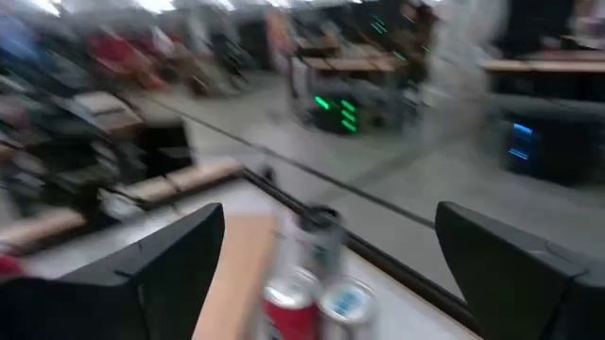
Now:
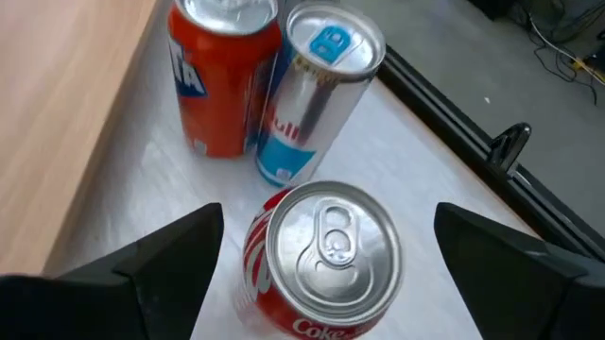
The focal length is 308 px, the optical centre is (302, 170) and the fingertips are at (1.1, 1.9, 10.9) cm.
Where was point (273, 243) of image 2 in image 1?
out of view
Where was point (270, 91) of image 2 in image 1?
[320, 334]
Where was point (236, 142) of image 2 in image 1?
out of view
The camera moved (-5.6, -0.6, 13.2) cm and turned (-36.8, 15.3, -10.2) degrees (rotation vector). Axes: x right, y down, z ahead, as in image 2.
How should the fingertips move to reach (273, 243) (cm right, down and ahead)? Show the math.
Match in image 1: out of view, so can't triangulate
Estimated depth ≈ 11.3 cm
Right of the camera = (x − centre x) × depth ÷ focal length = (273 − 302) × 11.3 ÷ 308 = -1.1 cm
Down from the camera = (y − centre y) × depth ÷ focal length = (243 − 170) × 11.3 ÷ 308 = 2.7 cm
From the fingertips = (right, down, depth) − fingertips = (-1.1, 2.7, 11.3) − (1.1, 1.9, 10.9) = (-2.2, 0.8, 0.4) cm
Would the fingertips close on that exact spot? maybe
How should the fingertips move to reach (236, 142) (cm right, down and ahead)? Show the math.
Match in image 1: out of view, so can't triangulate
Estimated depth ≈ 23.4 cm
Right of the camera = (x − centre x) × depth ÷ focal length = (236 − 302) × 23.4 ÷ 308 = -5.0 cm
Down from the camera = (y − centre y) × depth ÷ focal length = (142 − 170) × 23.4 ÷ 308 = -2.1 cm
From the fingertips = (right, down, depth) − fingertips = (-5.0, -2.1, 23.4) − (1.1, 1.9, 10.9) = (-6.1, -4.0, 12.5) cm
Would the fingertips close on that exact spot? no
